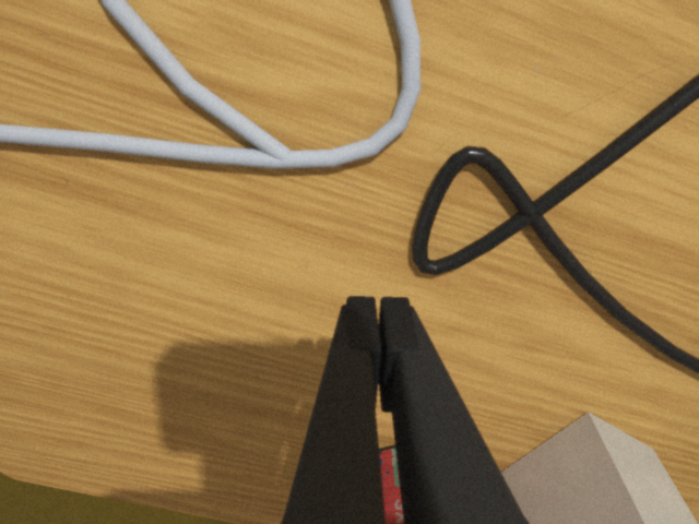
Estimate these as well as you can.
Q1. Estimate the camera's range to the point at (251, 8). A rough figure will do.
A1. 0.13 metres

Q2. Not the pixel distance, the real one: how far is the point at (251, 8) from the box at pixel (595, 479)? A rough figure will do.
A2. 0.22 metres

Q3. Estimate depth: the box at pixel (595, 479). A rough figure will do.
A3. 0.20 metres

